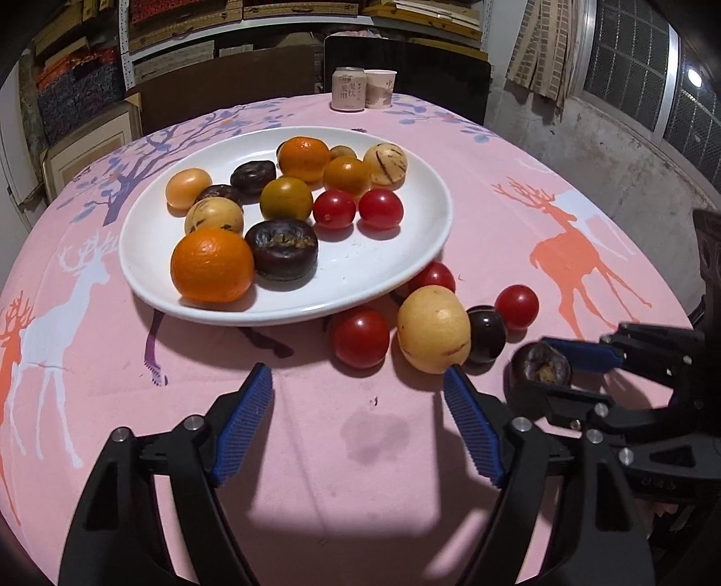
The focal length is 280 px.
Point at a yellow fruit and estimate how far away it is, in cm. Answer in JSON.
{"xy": [432, 328], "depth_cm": 11.3}
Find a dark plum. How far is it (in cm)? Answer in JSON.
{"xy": [487, 333], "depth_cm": 12.6}
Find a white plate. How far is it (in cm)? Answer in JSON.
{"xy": [360, 275], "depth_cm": 16.7}
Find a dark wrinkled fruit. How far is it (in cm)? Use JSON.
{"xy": [538, 365], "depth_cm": 11.9}
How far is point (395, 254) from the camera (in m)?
0.177
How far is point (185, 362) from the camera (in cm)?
13.1
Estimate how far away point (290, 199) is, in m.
0.170
